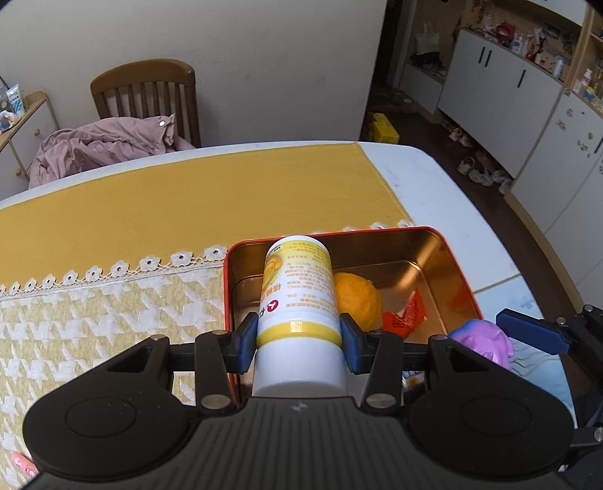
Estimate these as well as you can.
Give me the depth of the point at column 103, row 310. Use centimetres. 22.1 cm
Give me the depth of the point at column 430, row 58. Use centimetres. 206.0 cm
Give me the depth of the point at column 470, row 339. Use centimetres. 12.7 cm
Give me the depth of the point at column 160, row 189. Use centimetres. 32.0 cm
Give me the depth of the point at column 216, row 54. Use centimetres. 76.8 cm
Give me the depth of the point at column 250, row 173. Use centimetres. 34.7 cm
